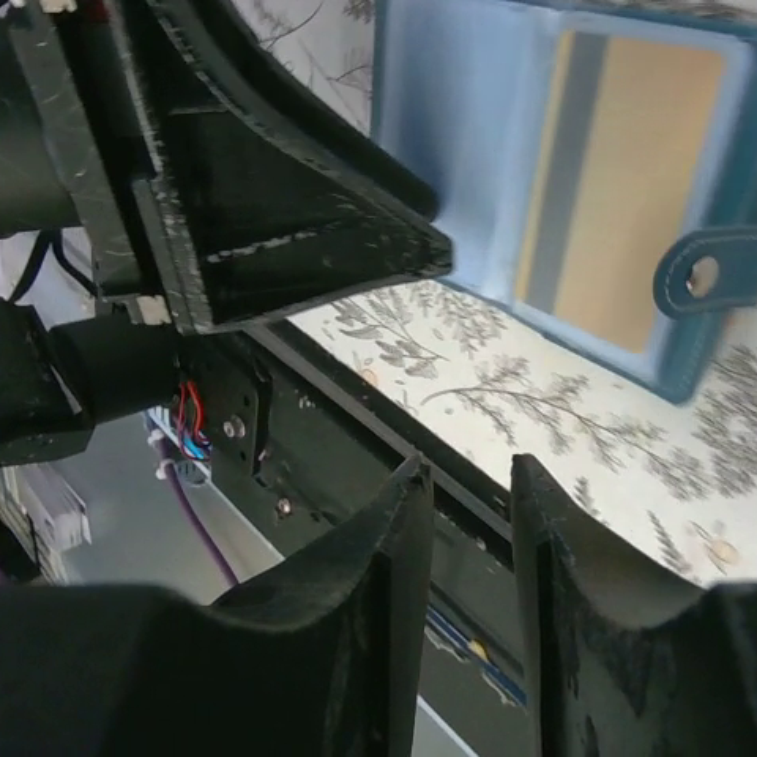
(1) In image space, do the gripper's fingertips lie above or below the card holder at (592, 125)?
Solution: below
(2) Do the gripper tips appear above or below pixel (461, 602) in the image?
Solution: above
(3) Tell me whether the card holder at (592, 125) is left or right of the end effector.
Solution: right
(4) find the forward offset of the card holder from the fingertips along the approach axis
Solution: about 10.9 centimeters
